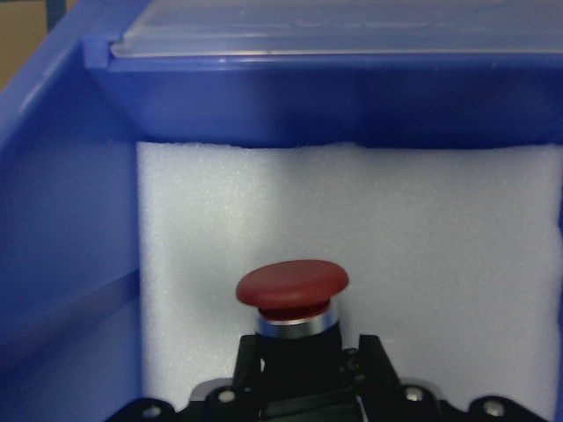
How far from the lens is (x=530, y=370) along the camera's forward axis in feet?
0.56

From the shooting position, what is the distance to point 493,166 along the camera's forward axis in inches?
6.45

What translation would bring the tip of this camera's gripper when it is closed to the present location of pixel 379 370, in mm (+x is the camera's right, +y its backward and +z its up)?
(17, 34, 9)

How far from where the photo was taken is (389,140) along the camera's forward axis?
0.16 m

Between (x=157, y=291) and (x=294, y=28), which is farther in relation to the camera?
(x=157, y=291)

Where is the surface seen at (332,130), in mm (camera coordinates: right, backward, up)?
(19, -159, 32)

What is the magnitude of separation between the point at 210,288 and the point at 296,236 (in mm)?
42

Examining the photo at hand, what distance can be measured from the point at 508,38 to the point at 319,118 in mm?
65

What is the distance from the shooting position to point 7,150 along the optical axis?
0.10m

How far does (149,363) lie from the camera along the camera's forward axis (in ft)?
0.57

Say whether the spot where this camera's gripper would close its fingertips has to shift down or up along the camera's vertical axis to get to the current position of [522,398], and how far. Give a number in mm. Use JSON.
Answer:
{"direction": "down", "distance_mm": 21}

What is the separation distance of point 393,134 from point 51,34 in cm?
12.4

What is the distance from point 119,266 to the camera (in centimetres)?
15.5

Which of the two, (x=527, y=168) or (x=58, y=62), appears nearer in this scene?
(x=58, y=62)

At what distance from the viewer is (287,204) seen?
16.8 cm

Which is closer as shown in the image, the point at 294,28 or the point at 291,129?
the point at 294,28

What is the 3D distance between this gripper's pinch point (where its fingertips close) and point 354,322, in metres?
0.02

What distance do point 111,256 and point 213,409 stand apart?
73mm

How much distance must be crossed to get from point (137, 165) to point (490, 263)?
150 mm

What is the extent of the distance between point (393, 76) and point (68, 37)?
0.10 metres

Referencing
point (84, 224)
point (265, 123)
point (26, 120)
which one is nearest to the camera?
point (26, 120)

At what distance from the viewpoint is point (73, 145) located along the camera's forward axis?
125 millimetres

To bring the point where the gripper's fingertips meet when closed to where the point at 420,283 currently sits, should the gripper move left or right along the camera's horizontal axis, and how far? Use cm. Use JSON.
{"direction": "right", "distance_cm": 4.4}

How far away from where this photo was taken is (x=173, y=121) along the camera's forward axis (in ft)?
0.51

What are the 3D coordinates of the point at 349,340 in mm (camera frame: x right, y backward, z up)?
(28, -171, -54)

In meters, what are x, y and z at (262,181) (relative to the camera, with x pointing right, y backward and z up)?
(-0.009, -0.167, 0.013)

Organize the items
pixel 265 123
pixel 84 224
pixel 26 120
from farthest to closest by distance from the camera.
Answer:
pixel 265 123 > pixel 84 224 > pixel 26 120
